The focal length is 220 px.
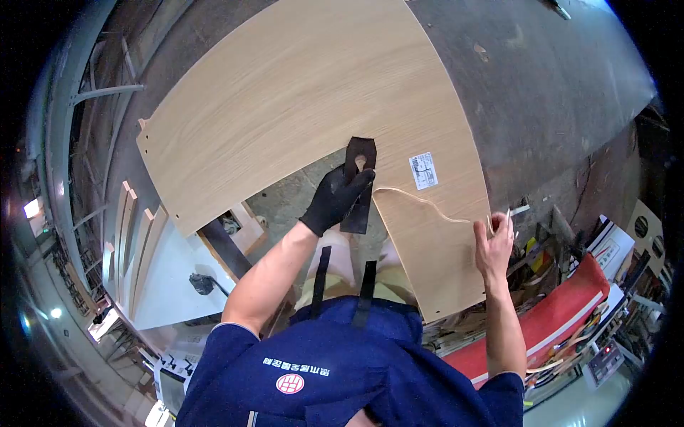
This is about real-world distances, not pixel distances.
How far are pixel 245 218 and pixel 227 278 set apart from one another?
593 millimetres

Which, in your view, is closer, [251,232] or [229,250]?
[229,250]

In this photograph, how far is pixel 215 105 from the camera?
1.081 feet

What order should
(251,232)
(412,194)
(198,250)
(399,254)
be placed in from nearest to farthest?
(412,194) → (399,254) → (198,250) → (251,232)

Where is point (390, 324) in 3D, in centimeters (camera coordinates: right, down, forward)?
(10.6, 25.4, 45.0)

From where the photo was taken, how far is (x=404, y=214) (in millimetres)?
389

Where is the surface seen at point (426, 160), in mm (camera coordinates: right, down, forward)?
(140, -92, 352)

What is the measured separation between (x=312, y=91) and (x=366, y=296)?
0.479 metres

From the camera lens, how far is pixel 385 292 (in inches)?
21.82

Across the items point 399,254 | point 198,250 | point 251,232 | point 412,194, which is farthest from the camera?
point 251,232

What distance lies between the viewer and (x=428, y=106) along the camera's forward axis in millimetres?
313

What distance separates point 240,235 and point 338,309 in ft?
2.567

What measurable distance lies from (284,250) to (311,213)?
0.075m

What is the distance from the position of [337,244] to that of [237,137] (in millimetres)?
498

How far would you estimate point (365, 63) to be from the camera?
295mm

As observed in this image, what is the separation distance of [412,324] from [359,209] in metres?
0.322

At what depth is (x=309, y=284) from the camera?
598 millimetres

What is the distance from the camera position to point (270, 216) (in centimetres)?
134.5

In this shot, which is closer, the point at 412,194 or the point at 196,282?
the point at 412,194

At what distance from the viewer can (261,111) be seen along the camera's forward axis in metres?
0.335

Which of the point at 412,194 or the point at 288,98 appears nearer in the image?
the point at 288,98

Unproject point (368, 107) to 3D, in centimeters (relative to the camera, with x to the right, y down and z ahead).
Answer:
(3.9, -17.1, 32.4)

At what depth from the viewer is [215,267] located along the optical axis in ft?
1.680
